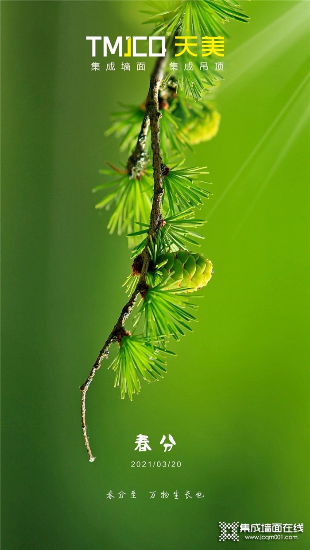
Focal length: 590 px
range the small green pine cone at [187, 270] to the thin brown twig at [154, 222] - 3.2 cm
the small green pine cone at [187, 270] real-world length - 2.8 cm
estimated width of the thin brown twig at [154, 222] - 0.5 cm
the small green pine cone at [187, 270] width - 2.0 cm
